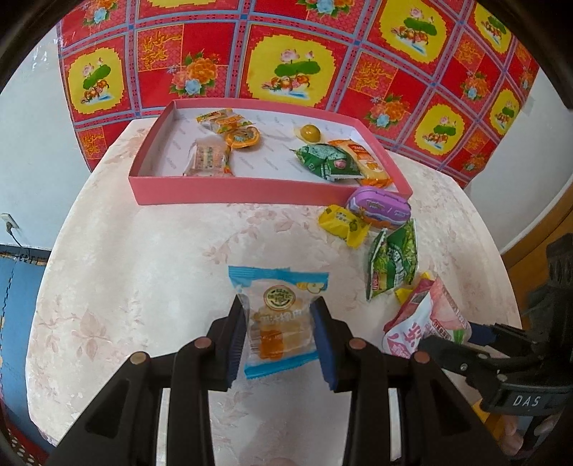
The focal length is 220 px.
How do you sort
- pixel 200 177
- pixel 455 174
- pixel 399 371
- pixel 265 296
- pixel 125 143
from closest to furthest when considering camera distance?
pixel 399 371 → pixel 265 296 → pixel 200 177 → pixel 125 143 → pixel 455 174

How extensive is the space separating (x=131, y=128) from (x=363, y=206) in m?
0.31

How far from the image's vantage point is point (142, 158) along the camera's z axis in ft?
0.54

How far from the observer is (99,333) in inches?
4.00

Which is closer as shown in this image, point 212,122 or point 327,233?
point 327,233

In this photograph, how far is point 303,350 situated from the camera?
10.7 cm

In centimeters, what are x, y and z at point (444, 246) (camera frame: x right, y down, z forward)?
(21.5, 0.2, 22.3)

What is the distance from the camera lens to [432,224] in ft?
0.79

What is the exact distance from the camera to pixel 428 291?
124 millimetres

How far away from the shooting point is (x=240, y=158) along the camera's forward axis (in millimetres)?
219

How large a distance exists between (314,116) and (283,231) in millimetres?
211

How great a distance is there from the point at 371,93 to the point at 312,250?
26.6cm

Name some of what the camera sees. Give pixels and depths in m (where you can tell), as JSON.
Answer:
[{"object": "red floral cloth", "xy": [286, 53]}, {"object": "yellow jelly cup", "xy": [309, 133], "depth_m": 0.258}, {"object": "purple tin", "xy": [379, 206], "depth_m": 0.166}, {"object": "clear blue-edged snack packet", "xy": [277, 315]}, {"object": "yellow candy", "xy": [341, 223], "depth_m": 0.177}, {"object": "pink tray", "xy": [229, 189], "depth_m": 0.169}]

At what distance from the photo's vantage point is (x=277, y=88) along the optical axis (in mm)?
246

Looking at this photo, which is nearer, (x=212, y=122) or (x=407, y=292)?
(x=407, y=292)

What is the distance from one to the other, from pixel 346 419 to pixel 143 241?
196 millimetres

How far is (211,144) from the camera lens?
19.3cm

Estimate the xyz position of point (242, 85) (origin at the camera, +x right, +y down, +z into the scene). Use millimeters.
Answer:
(-48, -215, 237)
